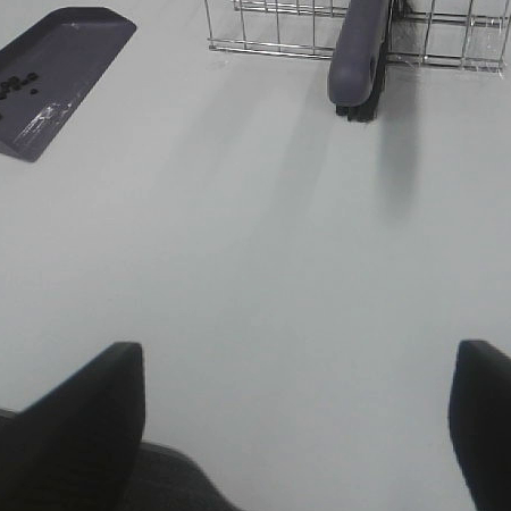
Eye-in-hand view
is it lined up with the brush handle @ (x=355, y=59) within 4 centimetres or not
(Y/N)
N
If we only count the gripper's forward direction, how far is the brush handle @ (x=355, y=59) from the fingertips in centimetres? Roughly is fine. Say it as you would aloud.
twenty-six centimetres
